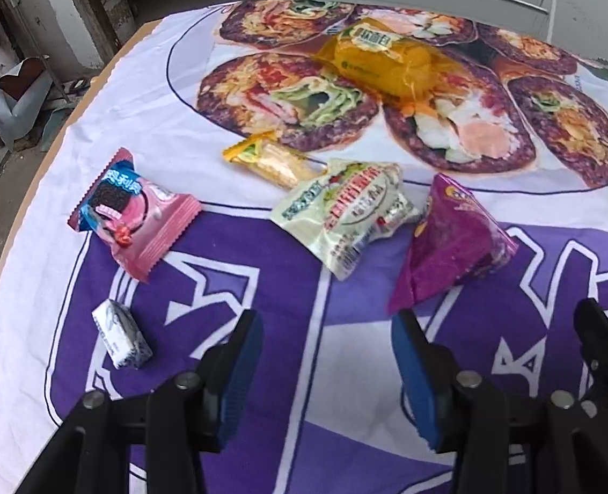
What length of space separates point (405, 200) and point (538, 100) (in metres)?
0.191

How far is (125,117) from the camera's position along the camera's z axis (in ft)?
0.808

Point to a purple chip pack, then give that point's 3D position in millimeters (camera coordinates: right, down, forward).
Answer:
[450, 245], at (62, 0, 129)

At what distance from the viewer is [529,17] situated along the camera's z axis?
40.7 cm

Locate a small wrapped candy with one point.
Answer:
[123, 341]

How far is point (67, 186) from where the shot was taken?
0.731ft

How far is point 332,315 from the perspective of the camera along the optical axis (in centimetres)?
16.3

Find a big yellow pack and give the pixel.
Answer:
[386, 62]

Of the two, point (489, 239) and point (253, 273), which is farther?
point (253, 273)

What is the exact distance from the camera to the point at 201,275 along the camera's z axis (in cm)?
17.8

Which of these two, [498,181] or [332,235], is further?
[498,181]

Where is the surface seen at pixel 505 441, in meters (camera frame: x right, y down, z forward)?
(0.042, 0.043, 0.052)

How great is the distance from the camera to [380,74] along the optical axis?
20.5 cm

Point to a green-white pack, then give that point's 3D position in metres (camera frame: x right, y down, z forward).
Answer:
(348, 212), at (0.021, -0.016, 0.152)

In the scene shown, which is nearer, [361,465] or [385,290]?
[361,465]

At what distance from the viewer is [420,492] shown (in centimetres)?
12.0

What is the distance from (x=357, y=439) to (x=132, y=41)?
475 mm

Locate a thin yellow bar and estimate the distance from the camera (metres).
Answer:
[273, 161], 0.183 metres

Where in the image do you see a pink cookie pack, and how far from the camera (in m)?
[139, 212], 0.172 m

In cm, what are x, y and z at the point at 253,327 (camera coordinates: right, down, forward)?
(-1.8, 2.8, 11.1)

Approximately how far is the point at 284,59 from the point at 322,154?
0.385 feet

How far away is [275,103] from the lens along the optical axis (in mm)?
226

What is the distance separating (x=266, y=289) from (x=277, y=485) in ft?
0.337
